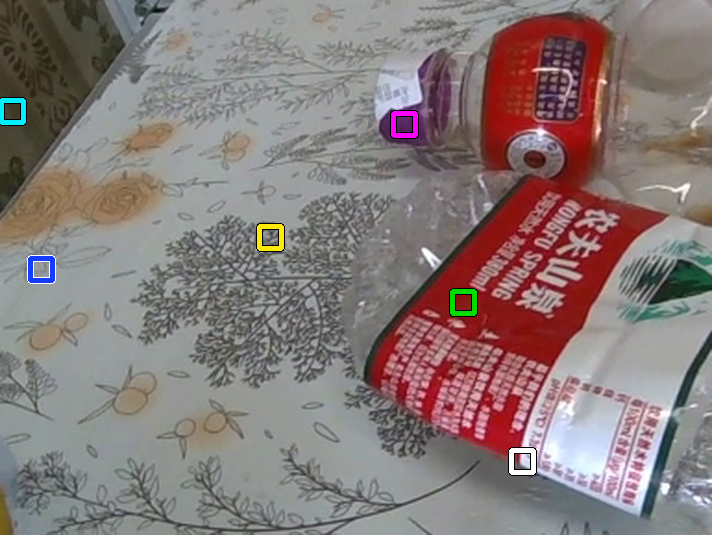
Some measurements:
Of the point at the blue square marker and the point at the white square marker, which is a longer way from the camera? The point at the blue square marker.
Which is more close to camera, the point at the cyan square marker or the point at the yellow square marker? The point at the yellow square marker.
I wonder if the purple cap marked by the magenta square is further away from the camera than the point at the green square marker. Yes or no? Yes.
